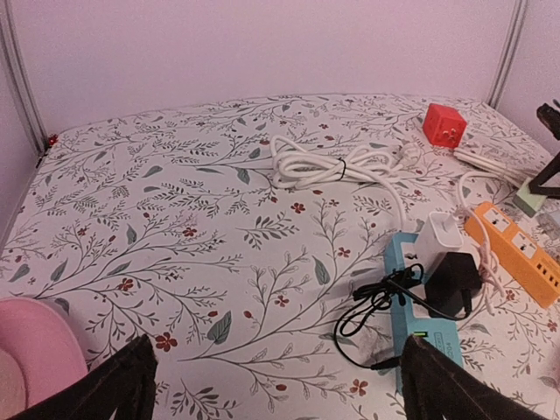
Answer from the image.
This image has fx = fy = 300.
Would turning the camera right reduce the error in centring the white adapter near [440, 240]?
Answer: yes
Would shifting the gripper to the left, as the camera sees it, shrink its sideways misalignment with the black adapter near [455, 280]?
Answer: no
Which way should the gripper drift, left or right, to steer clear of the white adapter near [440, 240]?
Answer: left
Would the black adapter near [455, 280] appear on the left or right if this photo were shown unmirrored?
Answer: right
